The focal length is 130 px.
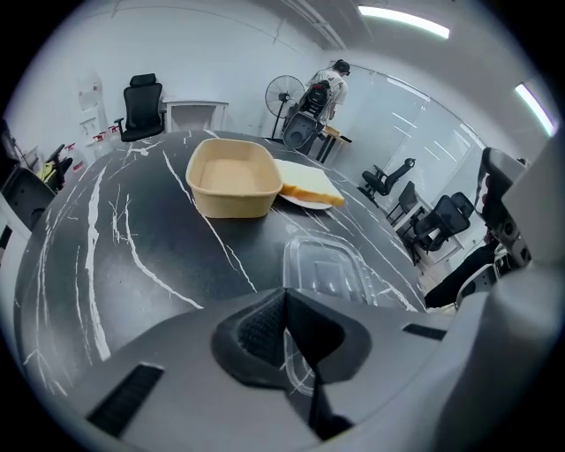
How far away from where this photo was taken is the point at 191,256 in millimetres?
116

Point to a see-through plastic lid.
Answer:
[328,268]

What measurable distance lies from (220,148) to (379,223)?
382 mm

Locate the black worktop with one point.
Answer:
[115, 255]

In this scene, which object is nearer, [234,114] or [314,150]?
[234,114]

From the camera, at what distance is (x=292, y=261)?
150 millimetres

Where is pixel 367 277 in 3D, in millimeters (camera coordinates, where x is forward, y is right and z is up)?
(166, 123, -75)

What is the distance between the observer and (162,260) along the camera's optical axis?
10.3 cm

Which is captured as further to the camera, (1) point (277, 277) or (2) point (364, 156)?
(2) point (364, 156)

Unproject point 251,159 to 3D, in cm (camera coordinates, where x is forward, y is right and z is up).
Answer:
(24.6, -6.3, 13.3)

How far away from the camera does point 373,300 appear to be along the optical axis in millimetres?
144

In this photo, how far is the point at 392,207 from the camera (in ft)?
7.26

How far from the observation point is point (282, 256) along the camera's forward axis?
150 mm

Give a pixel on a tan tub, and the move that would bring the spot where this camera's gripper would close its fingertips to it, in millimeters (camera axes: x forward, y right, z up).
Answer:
(230,177), offset (98, -95, 135)

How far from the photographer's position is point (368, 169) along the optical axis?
2277 mm

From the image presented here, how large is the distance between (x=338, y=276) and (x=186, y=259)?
173 millimetres

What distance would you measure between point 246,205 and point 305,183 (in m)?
0.11

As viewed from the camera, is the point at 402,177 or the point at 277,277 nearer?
the point at 277,277

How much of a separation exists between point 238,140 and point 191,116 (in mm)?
2377

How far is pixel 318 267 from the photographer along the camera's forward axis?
0.505 ft
